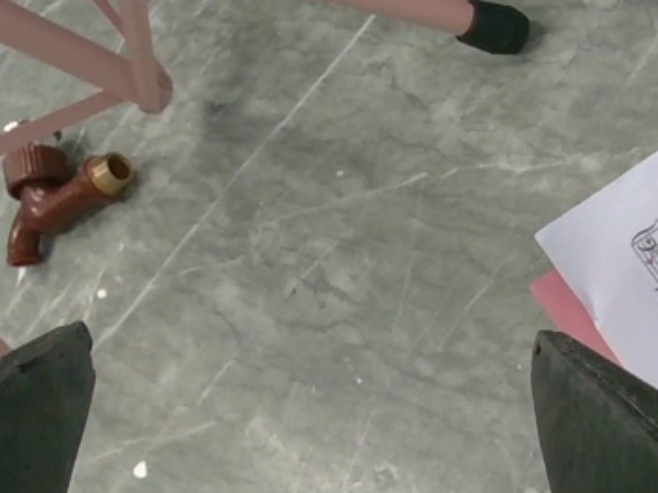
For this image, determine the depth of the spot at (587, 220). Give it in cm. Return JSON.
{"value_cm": 28.0}

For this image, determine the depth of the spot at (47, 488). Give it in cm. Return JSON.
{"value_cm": 12.8}

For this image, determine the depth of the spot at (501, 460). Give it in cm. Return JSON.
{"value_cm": 29.9}

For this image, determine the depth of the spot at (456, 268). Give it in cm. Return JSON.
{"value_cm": 32.8}

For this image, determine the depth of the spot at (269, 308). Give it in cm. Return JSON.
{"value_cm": 38.6}

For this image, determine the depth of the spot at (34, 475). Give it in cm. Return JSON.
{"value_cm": 12.2}

